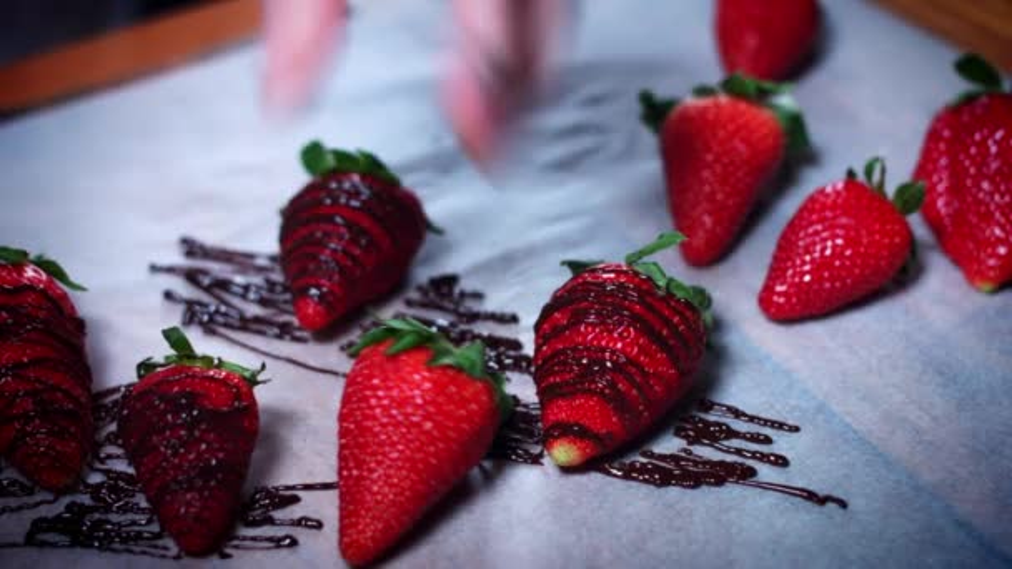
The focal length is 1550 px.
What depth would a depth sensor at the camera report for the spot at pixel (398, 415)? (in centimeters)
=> 29.8
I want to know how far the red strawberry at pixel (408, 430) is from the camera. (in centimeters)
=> 29.7
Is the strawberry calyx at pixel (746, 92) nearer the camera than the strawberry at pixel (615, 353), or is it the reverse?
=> strawberry
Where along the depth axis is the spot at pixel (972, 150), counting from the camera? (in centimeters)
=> 36.6
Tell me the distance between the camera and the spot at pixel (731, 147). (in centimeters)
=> 37.1
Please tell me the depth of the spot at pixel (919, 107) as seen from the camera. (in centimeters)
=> 42.0
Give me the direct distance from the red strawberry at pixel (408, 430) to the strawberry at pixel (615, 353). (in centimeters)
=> 4.5
